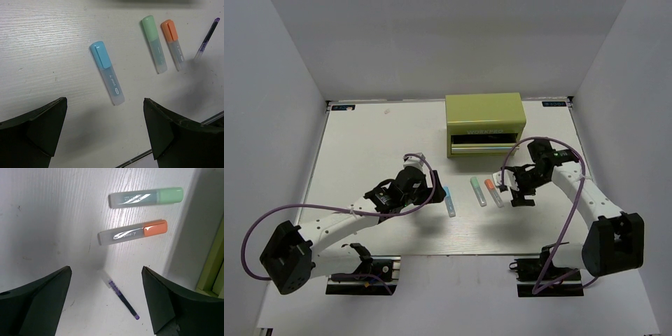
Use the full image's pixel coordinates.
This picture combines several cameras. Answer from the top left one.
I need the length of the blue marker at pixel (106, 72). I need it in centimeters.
11.9

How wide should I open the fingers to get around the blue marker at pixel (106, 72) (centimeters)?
2.3

